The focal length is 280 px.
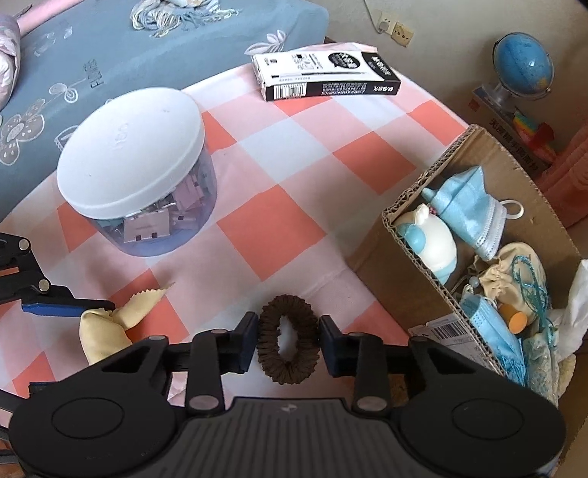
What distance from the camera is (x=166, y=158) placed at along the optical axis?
0.441 ft

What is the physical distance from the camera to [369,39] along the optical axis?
1.024 meters

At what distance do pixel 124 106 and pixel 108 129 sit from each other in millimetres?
21

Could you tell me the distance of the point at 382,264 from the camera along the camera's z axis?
14.5 cm

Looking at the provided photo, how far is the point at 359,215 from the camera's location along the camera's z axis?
20.6 cm

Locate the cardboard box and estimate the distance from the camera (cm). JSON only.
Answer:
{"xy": [379, 256], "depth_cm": 14.4}

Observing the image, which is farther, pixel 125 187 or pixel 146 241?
pixel 146 241

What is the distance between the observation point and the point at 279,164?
22.1 centimetres

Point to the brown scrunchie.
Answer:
(286, 349)

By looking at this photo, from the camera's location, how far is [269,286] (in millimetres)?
177

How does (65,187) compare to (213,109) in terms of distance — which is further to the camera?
(213,109)

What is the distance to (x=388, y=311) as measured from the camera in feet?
0.573

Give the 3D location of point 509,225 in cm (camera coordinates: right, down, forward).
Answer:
(17.7, -1.4, 18.5)

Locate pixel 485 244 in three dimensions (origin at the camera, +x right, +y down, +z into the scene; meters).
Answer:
(0.111, 0.001, 0.138)

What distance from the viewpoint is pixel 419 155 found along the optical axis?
9.45 inches

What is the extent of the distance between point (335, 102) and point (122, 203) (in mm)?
223

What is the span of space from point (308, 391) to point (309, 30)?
782mm

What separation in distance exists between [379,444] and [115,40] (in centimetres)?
79.5

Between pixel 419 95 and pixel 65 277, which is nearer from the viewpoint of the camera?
pixel 65 277
